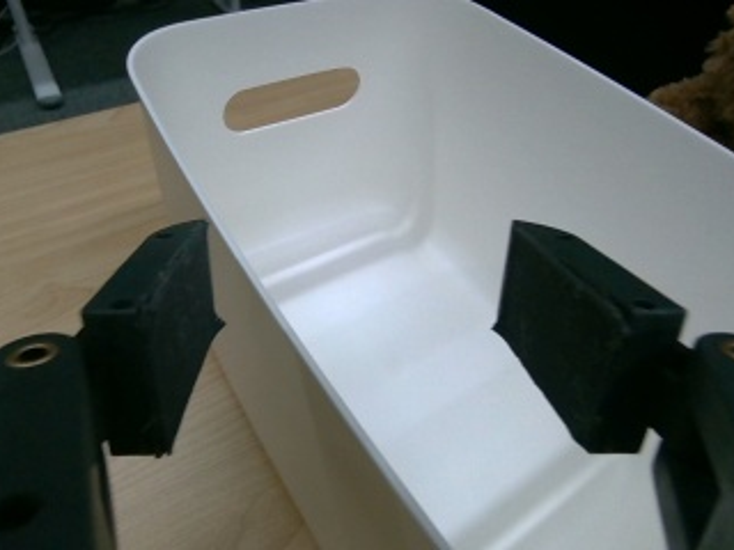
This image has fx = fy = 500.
How do pixel (342, 115) and pixel (498, 454) compare, which is closer to the camera?
Answer: Pixel (498, 454)
Let me know the depth of pixel (297, 521).
Answer: Roughly 227 millimeters
Which one is more distant from the lens: pixel (487, 129) or pixel (703, 305)?
Answer: Pixel (487, 129)
what is distance of pixel (443, 127) to the camera
Answer: Roughly 319 millimeters
From where this photo was taken, how far away is pixel (450, 152)?
Answer: Roughly 322 millimeters
Please estimate how far pixel (450, 152) lies from pixel (297, 521).
Answer: Roughly 230 millimeters
Please give distance of pixel (443, 127) from pixel (498, 454).
Answer: Roughly 196 millimeters
